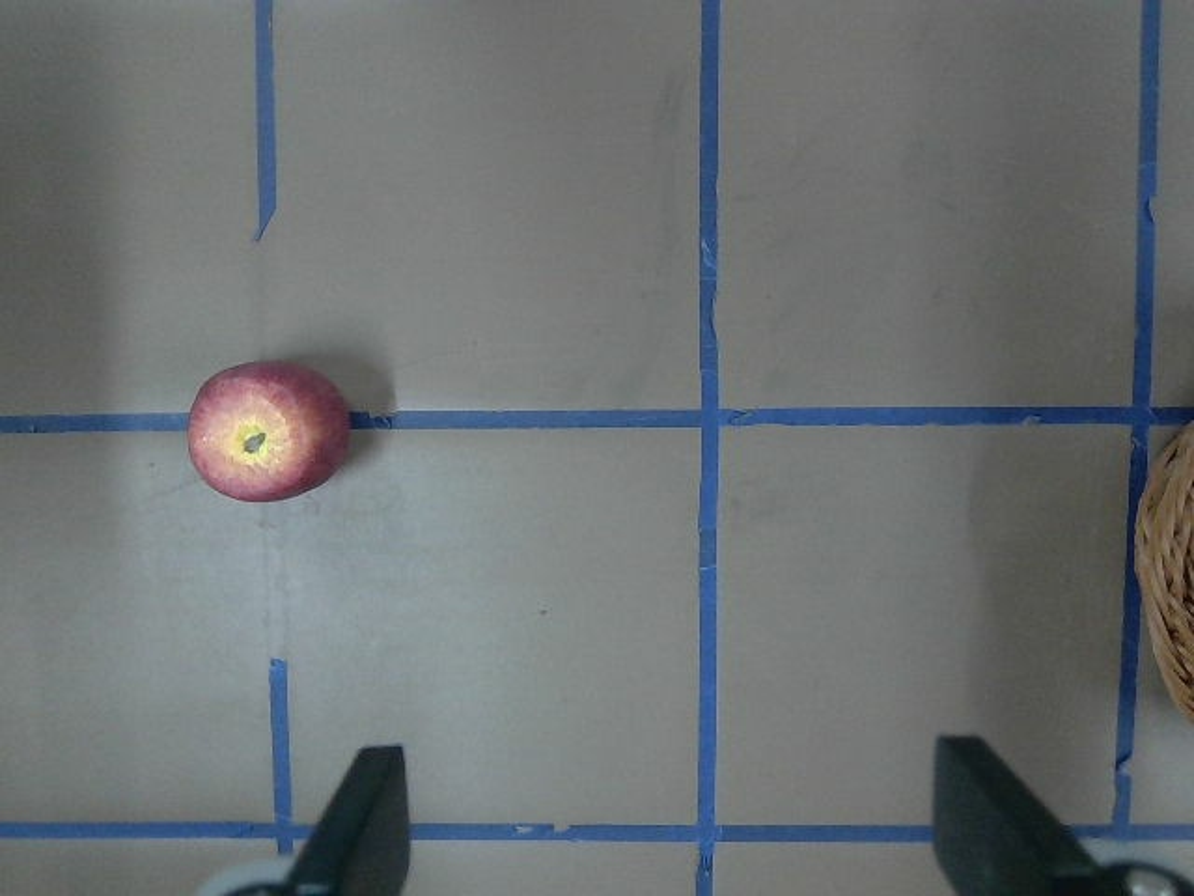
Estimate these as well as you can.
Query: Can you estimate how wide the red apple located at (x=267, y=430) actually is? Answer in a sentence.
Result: To grasp the red apple located at (x=267, y=430), the gripper must open about 3.0 inches.
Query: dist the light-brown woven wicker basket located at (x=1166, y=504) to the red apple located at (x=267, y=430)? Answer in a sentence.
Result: The estimated distance from the red apple located at (x=267, y=430) to the light-brown woven wicker basket located at (x=1166, y=504) is 17.1 inches.
